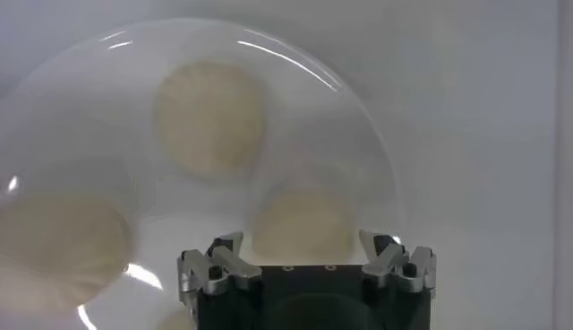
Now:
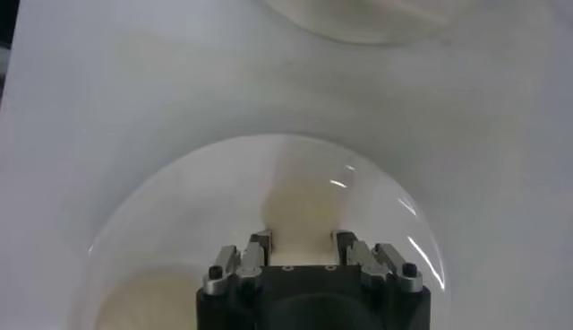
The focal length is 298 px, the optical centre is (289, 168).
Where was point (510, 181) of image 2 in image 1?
[458, 64]
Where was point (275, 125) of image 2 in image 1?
[181, 16]
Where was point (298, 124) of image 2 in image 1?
[208, 13]
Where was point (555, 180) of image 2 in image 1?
[505, 61]
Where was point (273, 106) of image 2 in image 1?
out of view
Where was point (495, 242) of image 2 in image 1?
[448, 132]
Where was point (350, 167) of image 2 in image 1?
[270, 51]
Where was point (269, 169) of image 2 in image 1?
[176, 60]
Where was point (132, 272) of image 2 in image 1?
[23, 192]
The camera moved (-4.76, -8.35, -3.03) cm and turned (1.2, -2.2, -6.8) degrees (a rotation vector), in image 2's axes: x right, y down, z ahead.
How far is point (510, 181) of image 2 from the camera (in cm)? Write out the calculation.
Match in image 1: (458, 64)
Lens distortion: small
Without the rotation = (458, 64) rotated by (-1.2, 2.2, 6.8) degrees = (483, 90)
Disparity in y = 90 − 181 = -91 px
Pixels from centre = 90 − 168 = -78 px
Depth = (focal length × move down − pixels from centre × move ahead) ÷ disparity = (298 × (-8.35) − (-78) × (-3.03)) ÷ (-91) = (-2488.3 − 236.34) ÷ (-91) = -2724.64 ÷ (-91) = 29.9 cm
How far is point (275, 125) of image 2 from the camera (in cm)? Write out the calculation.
Match in image 1: (181, 16)
Lens distortion: small
Without the rotation = (181, 16) rotated by (-1.2, 2.2, 6.8) degrees = (213, 15)
Disparity in y = 15 − 125 = -110 px
Pixels from centre = 15 − 168 = -153 px
Depth = (focal length × move down − pixels from centre × move ahead) ÷ disparity = (298 × (-8.35) − (-153) × (-3.03)) ÷ (-110) = (-2488.3 − 463.59) ÷ (-110) = -2951.89 ÷ (-110) = 26.8 cm
